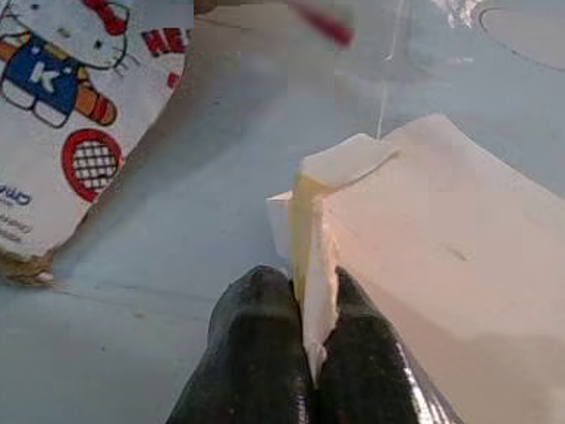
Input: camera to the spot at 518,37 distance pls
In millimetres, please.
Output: 211
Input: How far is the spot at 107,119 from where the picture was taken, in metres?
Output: 0.113
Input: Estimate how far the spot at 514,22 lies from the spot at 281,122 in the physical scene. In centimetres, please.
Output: 12.1
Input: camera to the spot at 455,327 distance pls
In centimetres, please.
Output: 12.0
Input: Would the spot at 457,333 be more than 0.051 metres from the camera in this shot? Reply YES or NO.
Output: YES
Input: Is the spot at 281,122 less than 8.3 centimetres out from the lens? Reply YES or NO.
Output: NO
